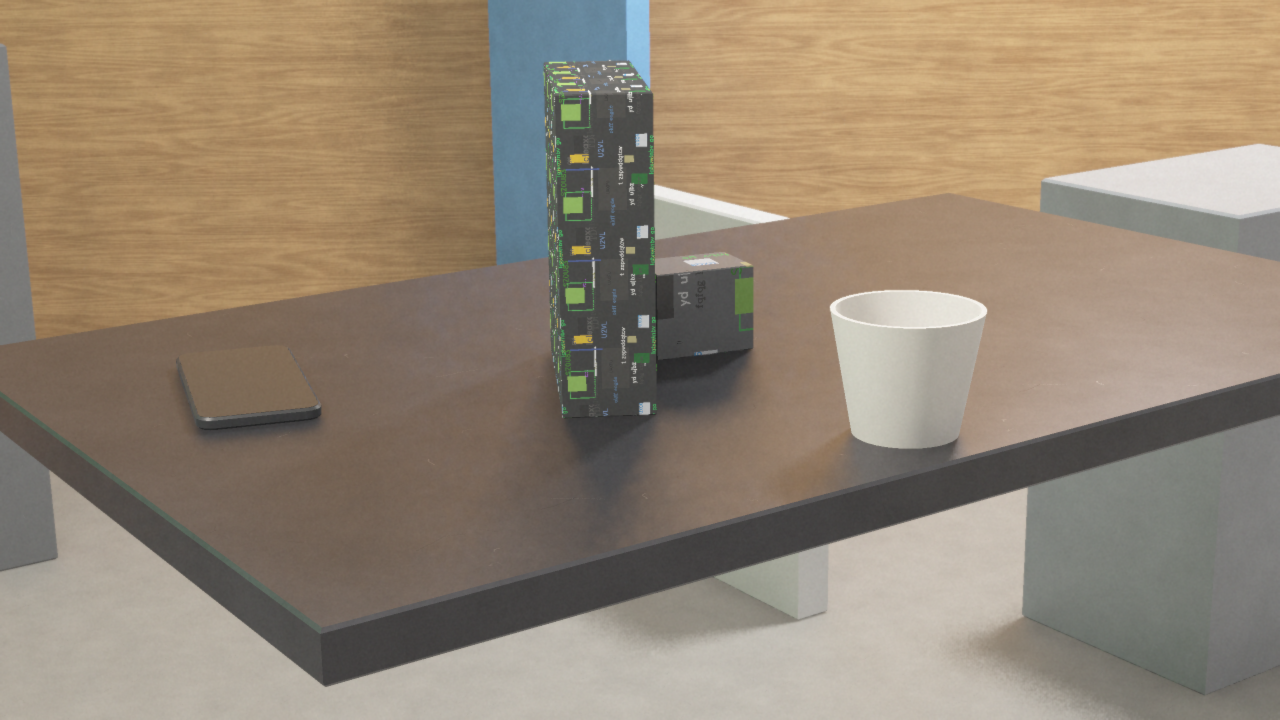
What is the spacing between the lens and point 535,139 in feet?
13.06

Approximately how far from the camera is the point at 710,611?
115.47 inches

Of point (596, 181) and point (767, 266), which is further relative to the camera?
point (767, 266)

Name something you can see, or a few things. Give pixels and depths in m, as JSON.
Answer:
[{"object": "box", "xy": [601, 237], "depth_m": 1.162}]

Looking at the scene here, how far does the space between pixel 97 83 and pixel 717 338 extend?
3.08 metres

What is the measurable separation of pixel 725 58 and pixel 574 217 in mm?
3012

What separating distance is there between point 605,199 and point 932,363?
0.22 m

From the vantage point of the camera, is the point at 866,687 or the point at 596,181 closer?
the point at 596,181

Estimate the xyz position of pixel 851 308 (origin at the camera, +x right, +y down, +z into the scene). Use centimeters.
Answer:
(12.8, -3.1, 116.5)

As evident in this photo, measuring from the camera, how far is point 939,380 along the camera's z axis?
43.66 inches

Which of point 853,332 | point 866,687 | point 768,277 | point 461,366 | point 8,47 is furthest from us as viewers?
point 8,47

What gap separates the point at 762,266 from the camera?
1.59 m

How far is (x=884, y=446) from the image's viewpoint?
1.13 metres

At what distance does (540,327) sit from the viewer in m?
1.41

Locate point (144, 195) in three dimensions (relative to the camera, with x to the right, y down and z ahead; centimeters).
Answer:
(-107.4, -35.6, 416.8)

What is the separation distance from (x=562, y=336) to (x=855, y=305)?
179 mm

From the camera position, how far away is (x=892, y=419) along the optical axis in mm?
1120

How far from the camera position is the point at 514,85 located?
4014mm
